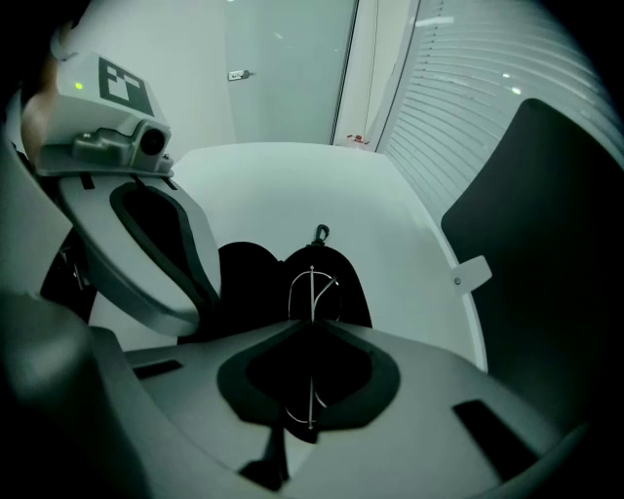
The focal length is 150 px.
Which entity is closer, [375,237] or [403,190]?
[375,237]

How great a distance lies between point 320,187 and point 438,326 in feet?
0.854

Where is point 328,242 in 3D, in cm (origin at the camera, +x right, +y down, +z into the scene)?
(1.9, -0.9, 18.0)

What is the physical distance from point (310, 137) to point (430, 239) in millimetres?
1230

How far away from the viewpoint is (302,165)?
10.66 inches

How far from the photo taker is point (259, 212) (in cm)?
19.5

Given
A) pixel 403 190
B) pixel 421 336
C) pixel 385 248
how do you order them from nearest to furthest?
pixel 421 336, pixel 385 248, pixel 403 190

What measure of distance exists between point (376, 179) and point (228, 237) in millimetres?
287

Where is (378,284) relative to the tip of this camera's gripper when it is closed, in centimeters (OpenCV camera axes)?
(8.2, -1.3, 4.9)

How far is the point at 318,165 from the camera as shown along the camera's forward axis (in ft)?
0.906

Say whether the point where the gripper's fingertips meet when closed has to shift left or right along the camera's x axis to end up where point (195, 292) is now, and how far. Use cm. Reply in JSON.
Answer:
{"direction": "left", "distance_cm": 4.1}

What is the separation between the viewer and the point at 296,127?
3.132 ft

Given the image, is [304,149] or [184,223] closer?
[184,223]

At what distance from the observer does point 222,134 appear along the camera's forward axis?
3.087 feet

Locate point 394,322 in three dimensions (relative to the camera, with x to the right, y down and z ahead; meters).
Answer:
(0.086, 0.077, 0.134)

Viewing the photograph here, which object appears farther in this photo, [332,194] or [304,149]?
[304,149]

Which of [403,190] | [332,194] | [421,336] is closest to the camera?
[421,336]

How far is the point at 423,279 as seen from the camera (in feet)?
0.529

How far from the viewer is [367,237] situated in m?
0.189

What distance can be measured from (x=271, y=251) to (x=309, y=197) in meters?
0.108

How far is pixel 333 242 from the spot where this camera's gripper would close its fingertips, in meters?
0.102

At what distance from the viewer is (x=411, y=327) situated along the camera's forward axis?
131mm

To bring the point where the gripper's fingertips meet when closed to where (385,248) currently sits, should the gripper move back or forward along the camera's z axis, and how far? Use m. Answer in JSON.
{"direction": "forward", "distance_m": 0.075}

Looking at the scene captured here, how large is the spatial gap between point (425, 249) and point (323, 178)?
0.676 ft

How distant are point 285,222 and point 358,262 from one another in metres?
0.105

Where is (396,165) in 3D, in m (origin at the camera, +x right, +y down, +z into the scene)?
(0.222, -0.223, 0.328)

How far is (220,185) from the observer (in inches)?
8.73
